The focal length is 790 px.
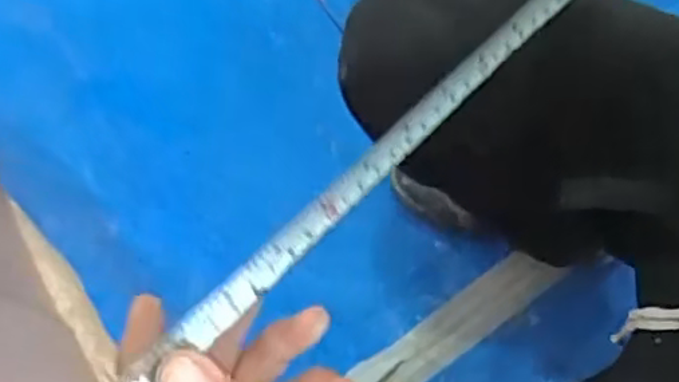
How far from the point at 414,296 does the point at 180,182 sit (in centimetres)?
32.0

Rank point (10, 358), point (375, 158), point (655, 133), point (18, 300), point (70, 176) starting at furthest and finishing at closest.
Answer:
1. point (70, 176)
2. point (18, 300)
3. point (10, 358)
4. point (655, 133)
5. point (375, 158)

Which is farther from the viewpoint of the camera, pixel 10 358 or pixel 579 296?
pixel 579 296

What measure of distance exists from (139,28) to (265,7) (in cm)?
17.4

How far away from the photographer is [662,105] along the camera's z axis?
1.714 ft

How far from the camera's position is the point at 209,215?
3.202 ft

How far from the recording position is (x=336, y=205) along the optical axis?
325mm

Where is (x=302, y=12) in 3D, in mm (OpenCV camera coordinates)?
(-52, -252, 1108)

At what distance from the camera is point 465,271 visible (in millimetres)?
940

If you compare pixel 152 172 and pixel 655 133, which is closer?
pixel 655 133

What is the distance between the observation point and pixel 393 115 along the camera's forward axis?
1.690 feet

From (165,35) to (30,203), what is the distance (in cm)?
28.3

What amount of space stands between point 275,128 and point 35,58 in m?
0.335

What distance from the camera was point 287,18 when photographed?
3.629ft

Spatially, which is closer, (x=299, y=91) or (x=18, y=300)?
(x=18, y=300)

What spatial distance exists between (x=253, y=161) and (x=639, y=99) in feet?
1.939

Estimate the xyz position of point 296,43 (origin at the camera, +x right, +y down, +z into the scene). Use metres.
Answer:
(-0.058, -0.204, 1.090)

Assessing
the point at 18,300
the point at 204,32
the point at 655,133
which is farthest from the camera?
the point at 204,32

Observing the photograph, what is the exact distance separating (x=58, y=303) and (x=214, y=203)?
0.221m

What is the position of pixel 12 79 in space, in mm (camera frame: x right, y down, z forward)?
(-422, -147, 1061)

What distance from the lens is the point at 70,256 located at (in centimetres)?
99.0

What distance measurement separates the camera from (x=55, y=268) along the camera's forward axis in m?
1.004

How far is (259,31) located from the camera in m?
1.099
